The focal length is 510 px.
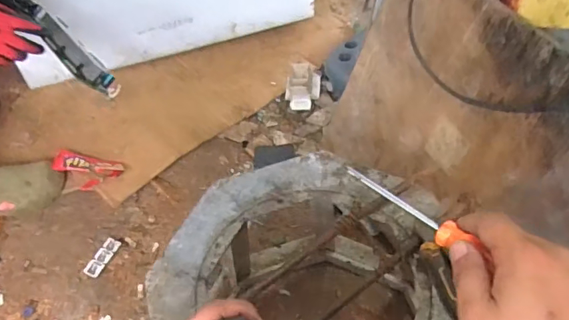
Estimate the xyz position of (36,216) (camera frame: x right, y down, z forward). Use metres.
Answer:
(-0.534, 0.123, 1.105)

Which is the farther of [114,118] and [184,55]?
[184,55]

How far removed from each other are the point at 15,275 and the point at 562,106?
41.40 inches

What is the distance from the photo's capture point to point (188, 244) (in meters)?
0.664

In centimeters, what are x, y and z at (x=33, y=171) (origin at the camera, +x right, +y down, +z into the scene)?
(-55.5, 2.6, 113.7)

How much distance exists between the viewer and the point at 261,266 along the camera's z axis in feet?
3.282

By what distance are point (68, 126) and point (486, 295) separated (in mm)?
1140

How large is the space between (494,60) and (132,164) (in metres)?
0.802

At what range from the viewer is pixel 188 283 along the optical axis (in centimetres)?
63.8

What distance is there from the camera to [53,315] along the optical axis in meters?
1.001

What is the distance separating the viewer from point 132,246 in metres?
1.093

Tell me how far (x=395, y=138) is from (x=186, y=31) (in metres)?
0.678

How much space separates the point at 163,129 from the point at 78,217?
28.7 cm

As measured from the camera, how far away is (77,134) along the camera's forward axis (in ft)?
4.013

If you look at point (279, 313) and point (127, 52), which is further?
point (127, 52)

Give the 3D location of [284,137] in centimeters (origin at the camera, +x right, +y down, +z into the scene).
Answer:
(0.0, -5.6, 128.3)

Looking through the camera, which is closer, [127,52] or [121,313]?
[121,313]

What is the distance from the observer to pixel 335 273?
1001 millimetres

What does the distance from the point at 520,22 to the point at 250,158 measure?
2.194 ft

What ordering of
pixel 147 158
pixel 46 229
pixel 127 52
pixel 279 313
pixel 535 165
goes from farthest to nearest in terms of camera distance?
pixel 127 52 → pixel 147 158 → pixel 46 229 → pixel 279 313 → pixel 535 165

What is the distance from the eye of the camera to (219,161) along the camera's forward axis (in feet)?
4.015

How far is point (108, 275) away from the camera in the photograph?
1049 mm

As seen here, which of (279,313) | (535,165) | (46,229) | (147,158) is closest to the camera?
(535,165)
